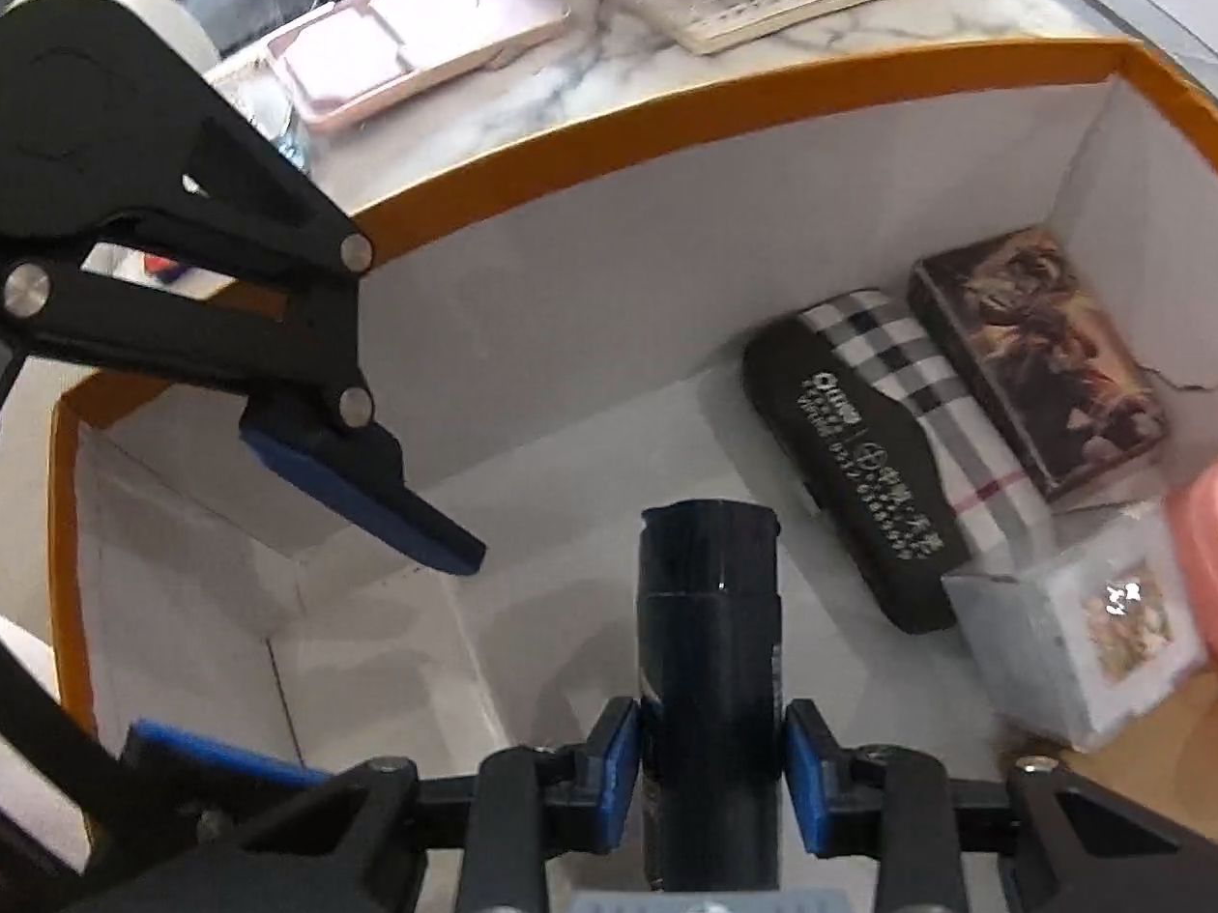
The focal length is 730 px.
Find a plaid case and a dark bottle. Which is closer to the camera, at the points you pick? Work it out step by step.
Plaid case: at (882, 465), depth ≈ 19.5 cm
Dark bottle: at (710, 630), depth ≈ 12.7 cm
Depths: 12.7 < 19.5
Answer: dark bottle
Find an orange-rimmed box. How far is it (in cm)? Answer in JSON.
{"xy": [727, 102], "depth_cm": 13.1}
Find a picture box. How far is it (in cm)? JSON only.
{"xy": [1036, 358], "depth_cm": 19.9}
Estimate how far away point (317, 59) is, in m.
0.26
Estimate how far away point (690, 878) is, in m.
0.12
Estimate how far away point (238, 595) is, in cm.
16.1
